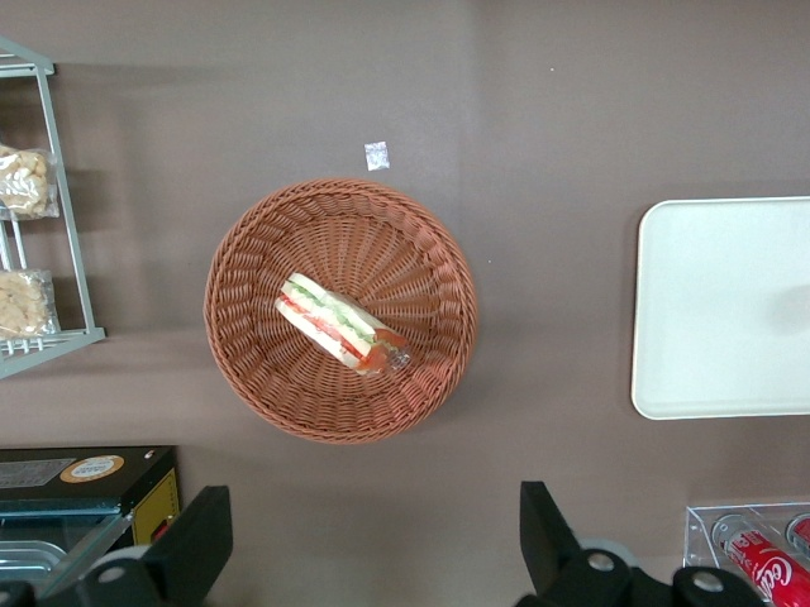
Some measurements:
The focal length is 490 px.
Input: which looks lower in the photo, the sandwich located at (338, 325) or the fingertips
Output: the fingertips
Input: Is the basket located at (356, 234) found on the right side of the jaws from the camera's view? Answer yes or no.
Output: no
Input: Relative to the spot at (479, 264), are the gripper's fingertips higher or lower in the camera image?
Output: lower
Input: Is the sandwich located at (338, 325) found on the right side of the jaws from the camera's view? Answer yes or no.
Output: no
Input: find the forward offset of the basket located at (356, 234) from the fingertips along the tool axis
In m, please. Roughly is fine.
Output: about 0.41 m
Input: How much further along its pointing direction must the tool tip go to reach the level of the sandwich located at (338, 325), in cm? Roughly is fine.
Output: about 33 cm
